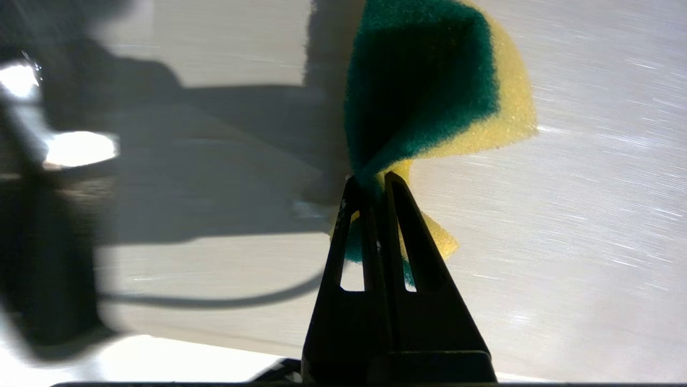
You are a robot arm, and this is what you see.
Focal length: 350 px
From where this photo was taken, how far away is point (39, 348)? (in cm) approx. 17.4 centimetres
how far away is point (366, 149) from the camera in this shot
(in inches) approx. 5.2 inches
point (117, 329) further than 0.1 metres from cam yes
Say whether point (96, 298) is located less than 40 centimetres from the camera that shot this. yes
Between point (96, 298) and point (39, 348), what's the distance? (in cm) approx. 3.2 centimetres
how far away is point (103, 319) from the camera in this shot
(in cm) approx. 19.0 centimetres
